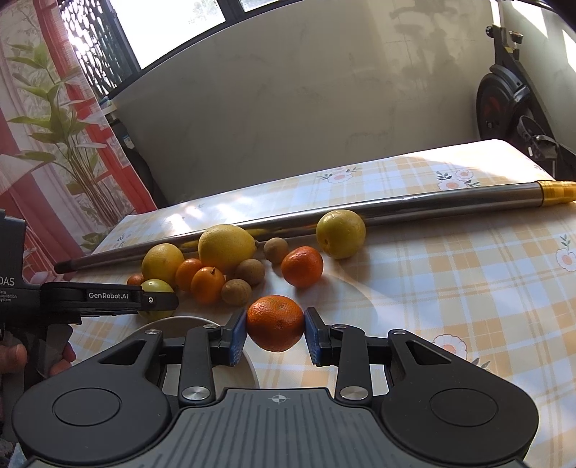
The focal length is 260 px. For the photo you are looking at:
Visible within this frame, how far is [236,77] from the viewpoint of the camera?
117.7 cm

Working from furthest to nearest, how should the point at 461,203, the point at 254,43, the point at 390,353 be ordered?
the point at 254,43 → the point at 461,203 → the point at 390,353

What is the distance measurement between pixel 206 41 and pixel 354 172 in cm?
127.6

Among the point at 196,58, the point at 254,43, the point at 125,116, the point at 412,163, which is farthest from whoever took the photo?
the point at 125,116

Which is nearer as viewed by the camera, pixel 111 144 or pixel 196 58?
pixel 111 144

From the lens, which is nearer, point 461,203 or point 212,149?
point 461,203

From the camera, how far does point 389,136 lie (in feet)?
3.941

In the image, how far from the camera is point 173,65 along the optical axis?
3.826ft

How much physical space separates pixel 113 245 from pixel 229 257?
0.417m

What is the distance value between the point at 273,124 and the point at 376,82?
585mm

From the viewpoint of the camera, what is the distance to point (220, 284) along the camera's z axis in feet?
0.855

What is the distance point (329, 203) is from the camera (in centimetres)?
34.6

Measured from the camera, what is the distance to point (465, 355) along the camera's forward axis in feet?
0.466

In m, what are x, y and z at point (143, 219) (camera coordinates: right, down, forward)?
(-0.319, -0.079, 0.593)

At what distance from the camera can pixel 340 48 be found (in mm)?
969

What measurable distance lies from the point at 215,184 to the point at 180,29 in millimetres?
1065

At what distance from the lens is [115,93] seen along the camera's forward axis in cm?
135.0

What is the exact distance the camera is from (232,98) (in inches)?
49.57

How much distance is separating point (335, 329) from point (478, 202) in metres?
0.238

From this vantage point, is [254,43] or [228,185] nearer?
[254,43]

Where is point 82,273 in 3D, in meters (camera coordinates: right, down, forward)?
(-0.431, 0.048, 0.485)

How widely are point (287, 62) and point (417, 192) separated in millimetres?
1156

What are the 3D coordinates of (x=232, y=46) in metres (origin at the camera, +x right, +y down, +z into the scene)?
(-0.223, -1.041, 1.060)
